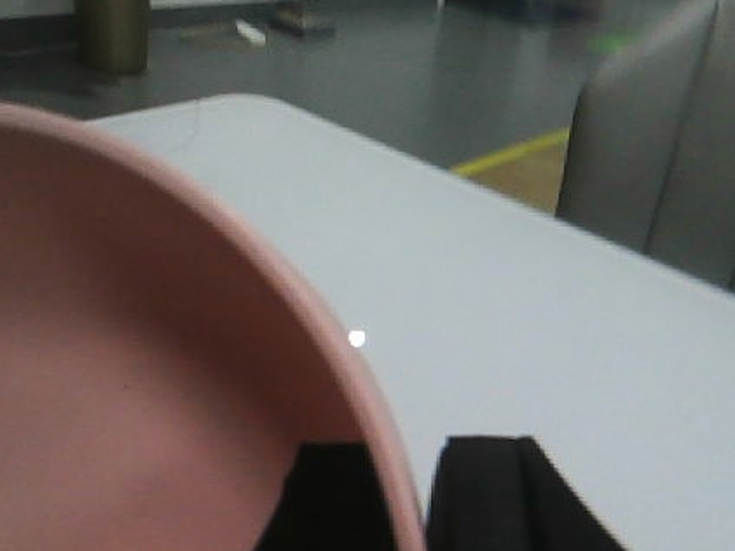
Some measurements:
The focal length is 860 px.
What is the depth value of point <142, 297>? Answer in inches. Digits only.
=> 5.8
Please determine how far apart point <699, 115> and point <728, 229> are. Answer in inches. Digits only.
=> 5.8
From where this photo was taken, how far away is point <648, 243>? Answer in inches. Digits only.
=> 43.7
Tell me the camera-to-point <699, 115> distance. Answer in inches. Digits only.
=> 41.1
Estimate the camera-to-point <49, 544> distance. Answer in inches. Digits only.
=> 6.3
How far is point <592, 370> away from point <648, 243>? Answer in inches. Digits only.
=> 24.9
